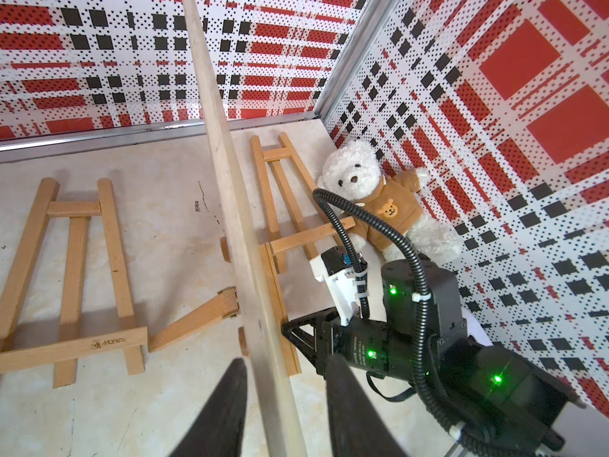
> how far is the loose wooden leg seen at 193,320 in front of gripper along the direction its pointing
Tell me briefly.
Looks like 18.7 centimetres.
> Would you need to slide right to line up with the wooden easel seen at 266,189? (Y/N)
N
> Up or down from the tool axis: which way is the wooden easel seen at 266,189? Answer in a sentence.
In the gripper's frame, the vertical direction toward the wooden easel seen at 266,189 is down.
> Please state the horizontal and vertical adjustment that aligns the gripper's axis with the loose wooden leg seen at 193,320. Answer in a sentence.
To center the loose wooden leg seen at 193,320 on the tool axis, the gripper moves 12.2 centimetres to the left and 16.9 centimetres down.
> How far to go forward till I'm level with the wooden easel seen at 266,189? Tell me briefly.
Estimated 42.0 centimetres.
